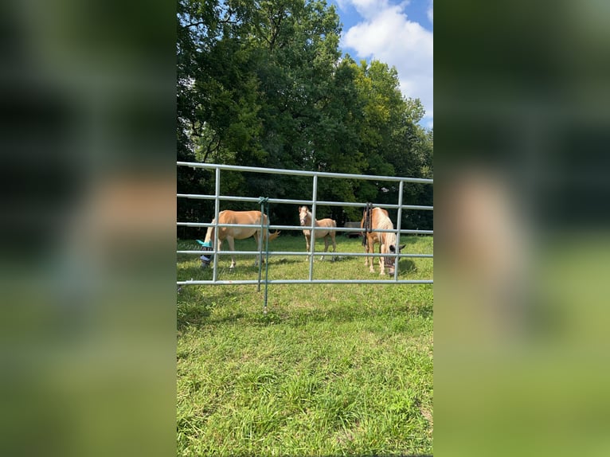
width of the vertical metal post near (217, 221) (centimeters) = 4.1
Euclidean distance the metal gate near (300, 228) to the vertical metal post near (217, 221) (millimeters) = 1106
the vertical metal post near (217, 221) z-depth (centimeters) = 435.8
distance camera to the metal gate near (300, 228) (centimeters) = 450.1
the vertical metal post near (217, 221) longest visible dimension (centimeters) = 145.8
